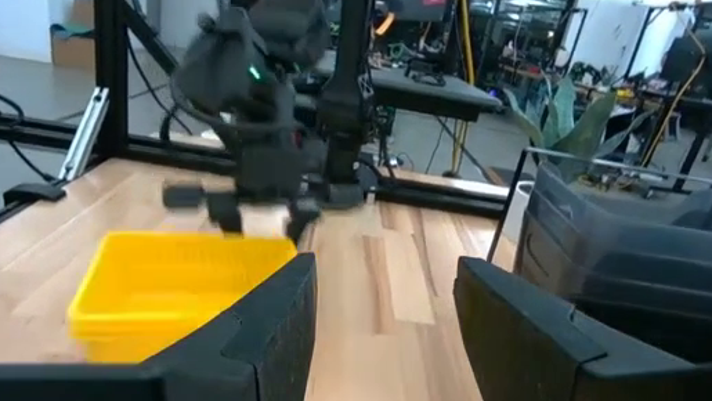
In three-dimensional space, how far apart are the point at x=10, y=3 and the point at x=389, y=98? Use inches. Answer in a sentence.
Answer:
The distance from the point at x=10, y=3 to the point at x=389, y=98 is 168.6 in.
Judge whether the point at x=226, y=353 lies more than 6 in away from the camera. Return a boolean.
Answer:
False
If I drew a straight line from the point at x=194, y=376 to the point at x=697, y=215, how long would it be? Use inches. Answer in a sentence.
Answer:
The straight-line distance between the point at x=194, y=376 and the point at x=697, y=215 is 21.2 in.
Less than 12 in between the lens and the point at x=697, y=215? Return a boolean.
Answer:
False
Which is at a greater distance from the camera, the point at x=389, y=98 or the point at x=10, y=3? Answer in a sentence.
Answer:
Of the point at x=389, y=98 and the point at x=10, y=3, the one sitting further away is the point at x=10, y=3.
